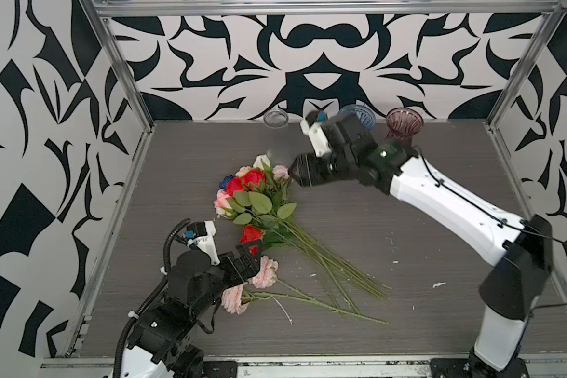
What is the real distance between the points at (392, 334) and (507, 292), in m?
0.41
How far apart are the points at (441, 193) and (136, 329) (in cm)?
50.9
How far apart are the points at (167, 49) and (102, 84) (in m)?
0.21
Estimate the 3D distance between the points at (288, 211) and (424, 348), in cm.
43.0
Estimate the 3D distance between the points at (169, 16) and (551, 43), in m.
1.06
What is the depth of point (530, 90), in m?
1.10
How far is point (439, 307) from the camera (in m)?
0.87
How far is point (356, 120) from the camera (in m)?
0.62
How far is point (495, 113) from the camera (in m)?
1.24
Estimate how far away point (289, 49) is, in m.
1.08
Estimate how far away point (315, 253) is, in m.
0.90
